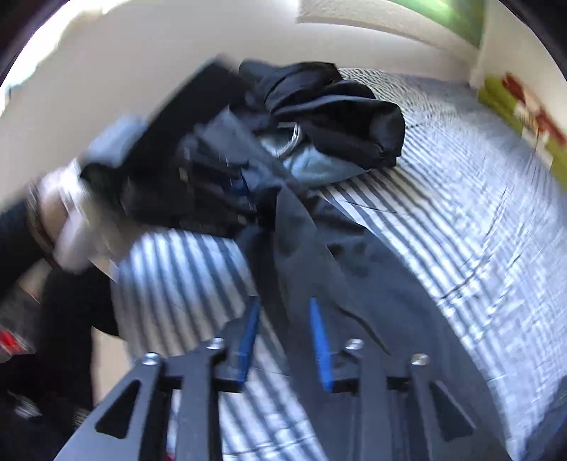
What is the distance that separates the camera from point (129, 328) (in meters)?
0.192

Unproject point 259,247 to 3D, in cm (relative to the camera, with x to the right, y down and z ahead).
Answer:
(-2.3, 0.3, 22.0)

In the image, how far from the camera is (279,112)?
24.3cm

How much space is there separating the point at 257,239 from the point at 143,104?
1.840ft

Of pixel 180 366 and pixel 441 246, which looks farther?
pixel 441 246

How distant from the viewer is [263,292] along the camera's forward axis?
20.9cm

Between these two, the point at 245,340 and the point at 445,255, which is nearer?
the point at 245,340

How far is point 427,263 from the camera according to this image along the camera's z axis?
0.739 feet

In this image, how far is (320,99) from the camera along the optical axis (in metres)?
0.228

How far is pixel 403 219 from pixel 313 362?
0.206 metres

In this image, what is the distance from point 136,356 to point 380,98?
72.3 centimetres

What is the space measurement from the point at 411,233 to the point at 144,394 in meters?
0.293

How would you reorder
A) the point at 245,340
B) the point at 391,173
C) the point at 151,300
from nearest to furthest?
the point at 245,340
the point at 151,300
the point at 391,173

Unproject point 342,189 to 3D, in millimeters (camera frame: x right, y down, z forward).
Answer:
(78, -72, 277)

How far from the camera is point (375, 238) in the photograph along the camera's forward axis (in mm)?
225

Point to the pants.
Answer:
(354, 283)

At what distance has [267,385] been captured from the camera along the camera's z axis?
16.7 cm

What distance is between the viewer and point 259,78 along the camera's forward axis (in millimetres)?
254
